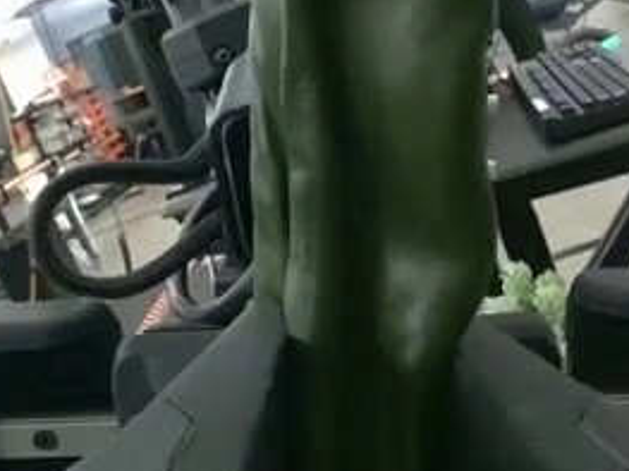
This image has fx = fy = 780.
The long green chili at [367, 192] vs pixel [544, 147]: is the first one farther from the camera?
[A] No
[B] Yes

A

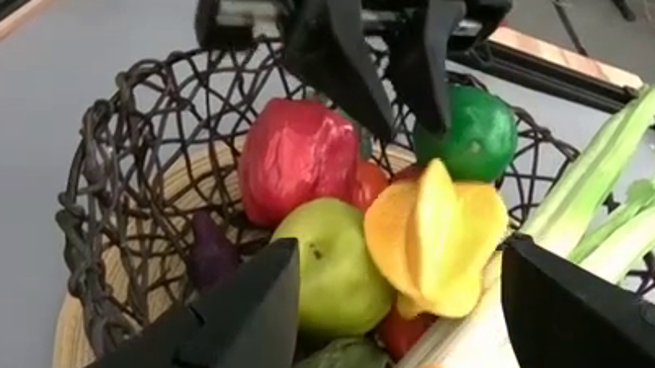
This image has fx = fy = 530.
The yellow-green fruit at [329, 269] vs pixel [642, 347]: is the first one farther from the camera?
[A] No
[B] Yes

B

